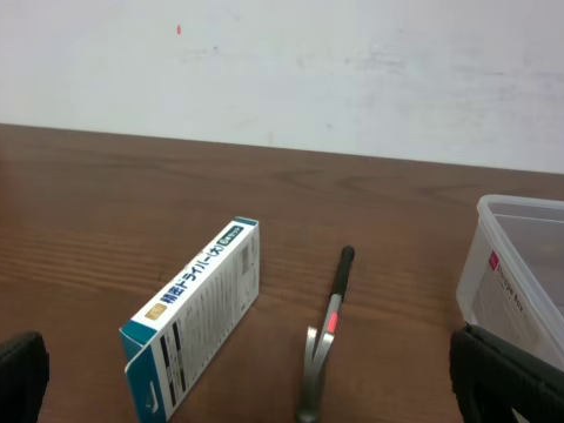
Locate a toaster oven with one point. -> I don't see a toaster oven.
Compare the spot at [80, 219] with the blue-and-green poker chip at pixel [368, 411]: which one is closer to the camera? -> I can't tell, because I don't see any blue-and-green poker chip.
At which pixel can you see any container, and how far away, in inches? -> [552, 210], 12.0 inches
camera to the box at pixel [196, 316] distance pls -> Close to 9.5 inches.
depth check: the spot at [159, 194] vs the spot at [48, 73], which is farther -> The more distant is the spot at [48, 73].
